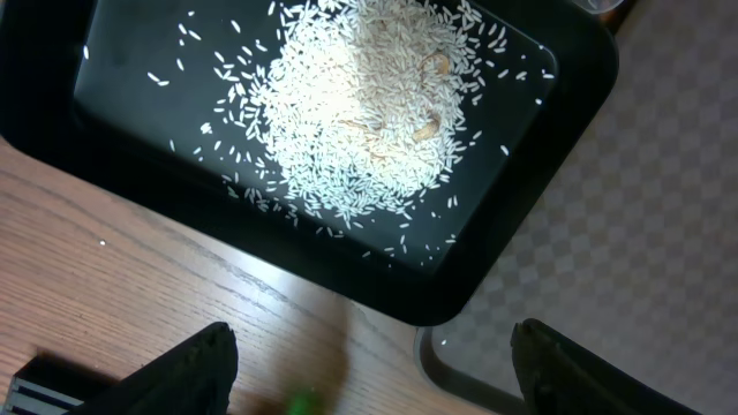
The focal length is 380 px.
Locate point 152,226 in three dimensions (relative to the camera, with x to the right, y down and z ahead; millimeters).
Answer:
(-144, 12, 245)

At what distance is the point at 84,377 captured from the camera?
0.28 meters

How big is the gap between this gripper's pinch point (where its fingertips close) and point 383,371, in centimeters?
21.3

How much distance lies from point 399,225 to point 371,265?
0.110 feet

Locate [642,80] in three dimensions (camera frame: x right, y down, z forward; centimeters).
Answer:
(16.1, -7.6, 22.0)

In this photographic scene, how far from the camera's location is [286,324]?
272 millimetres

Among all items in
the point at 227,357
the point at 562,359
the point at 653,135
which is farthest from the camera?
the point at 653,135

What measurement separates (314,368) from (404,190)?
0.509 feet

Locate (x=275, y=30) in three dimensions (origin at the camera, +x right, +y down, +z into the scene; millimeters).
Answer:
(-54, -99, 207)

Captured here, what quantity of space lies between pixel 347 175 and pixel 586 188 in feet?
0.50

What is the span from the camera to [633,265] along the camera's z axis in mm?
258

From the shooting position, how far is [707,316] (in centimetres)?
27.2

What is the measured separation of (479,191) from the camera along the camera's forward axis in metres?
0.24

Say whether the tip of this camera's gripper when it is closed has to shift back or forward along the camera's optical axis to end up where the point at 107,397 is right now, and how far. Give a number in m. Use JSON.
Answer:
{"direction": "back", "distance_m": 0.034}

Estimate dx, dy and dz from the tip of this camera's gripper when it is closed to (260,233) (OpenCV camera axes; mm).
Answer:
(-69, -18, 138)

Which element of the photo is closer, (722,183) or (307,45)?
(307,45)

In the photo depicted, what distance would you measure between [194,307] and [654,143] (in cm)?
32.4

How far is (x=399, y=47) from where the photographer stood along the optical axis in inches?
8.26

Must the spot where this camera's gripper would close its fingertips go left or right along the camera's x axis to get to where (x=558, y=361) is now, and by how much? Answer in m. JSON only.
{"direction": "right", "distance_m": 0.037}

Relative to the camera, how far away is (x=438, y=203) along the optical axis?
0.794 feet

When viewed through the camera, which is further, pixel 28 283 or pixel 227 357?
pixel 28 283

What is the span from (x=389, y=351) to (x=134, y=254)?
19.2cm

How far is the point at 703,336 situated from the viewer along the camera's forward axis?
27.8 centimetres

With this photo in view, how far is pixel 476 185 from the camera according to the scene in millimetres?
239

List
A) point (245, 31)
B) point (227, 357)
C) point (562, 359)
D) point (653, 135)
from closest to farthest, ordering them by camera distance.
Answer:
point (562, 359), point (227, 357), point (245, 31), point (653, 135)

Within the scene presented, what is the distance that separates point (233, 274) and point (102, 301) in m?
0.10

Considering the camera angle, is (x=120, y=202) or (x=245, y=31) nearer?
(x=245, y=31)
